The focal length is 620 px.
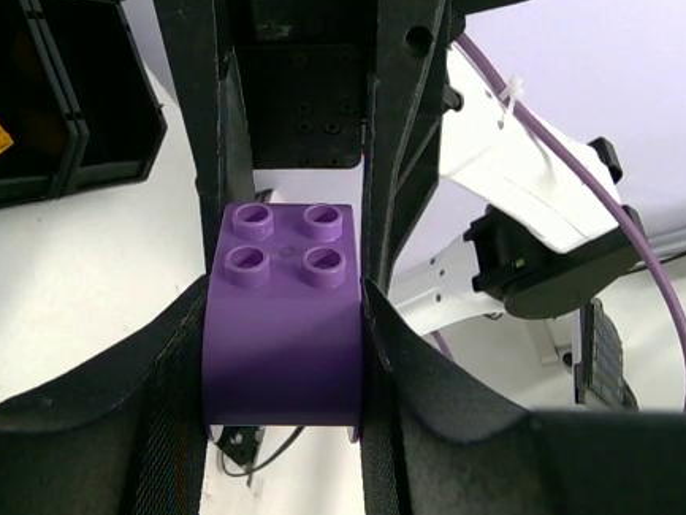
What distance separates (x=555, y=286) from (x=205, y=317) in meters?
0.396

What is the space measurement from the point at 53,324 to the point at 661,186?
0.753 m

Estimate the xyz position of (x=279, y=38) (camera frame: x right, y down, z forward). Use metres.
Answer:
(-0.019, -0.065, 0.180)

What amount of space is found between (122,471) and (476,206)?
0.858m

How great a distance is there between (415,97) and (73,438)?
0.445 ft

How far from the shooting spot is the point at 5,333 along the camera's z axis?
1.564 ft

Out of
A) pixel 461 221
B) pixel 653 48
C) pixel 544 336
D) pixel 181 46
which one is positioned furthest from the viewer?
pixel 544 336

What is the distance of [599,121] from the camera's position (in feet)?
2.522

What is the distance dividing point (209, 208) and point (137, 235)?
0.486 meters

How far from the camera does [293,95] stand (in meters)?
0.195

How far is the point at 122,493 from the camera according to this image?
71mm

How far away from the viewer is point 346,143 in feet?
0.680

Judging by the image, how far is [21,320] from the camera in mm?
492

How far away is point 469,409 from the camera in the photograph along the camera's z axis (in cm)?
7.6

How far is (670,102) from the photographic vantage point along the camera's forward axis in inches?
29.39

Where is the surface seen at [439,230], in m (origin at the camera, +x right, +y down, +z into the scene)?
(0.143, -0.041, 0.929)

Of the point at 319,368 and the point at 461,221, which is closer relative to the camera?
the point at 319,368

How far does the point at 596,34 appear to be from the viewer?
692mm

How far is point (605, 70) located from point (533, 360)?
554 mm

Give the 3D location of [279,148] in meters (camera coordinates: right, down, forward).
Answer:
(-0.022, -0.038, 0.210)

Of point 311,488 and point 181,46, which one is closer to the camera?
point 181,46

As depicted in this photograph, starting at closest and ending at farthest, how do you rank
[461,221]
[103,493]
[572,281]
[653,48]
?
[103,493] → [572,281] → [653,48] → [461,221]

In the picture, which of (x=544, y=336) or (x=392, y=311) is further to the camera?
(x=544, y=336)
